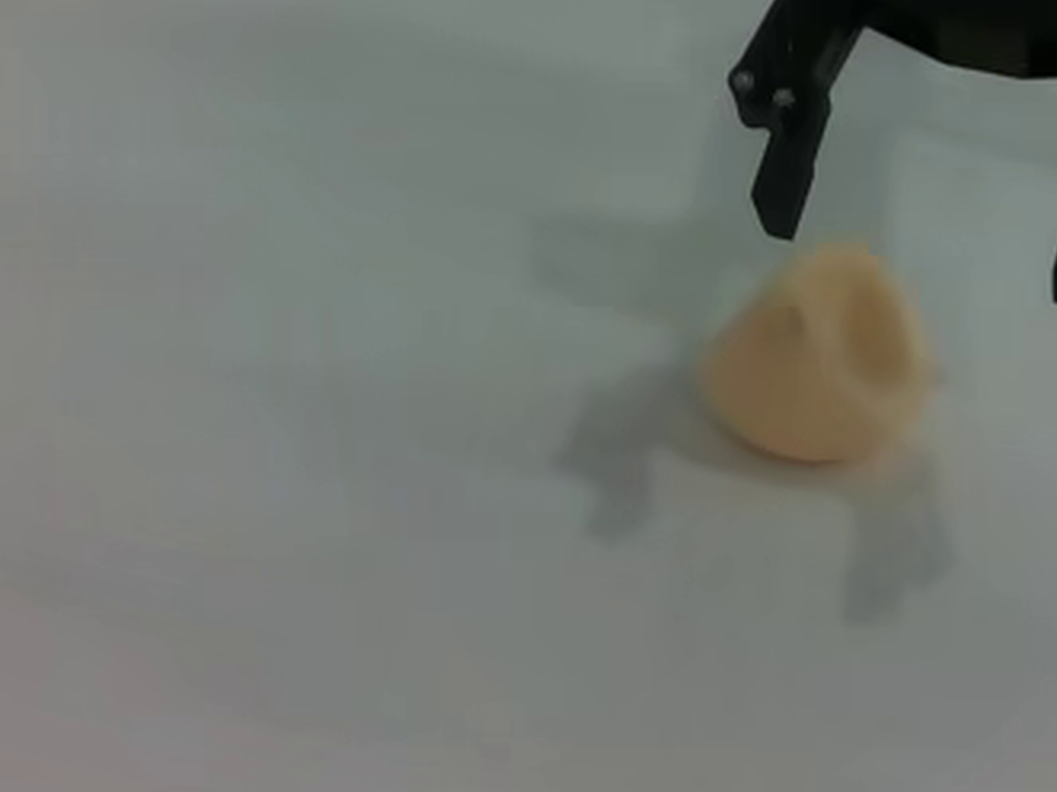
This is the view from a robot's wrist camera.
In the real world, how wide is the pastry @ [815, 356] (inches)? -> I'd put it at 2.3 inches.
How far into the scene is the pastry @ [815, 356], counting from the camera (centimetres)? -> It's 49.8 centimetres away.
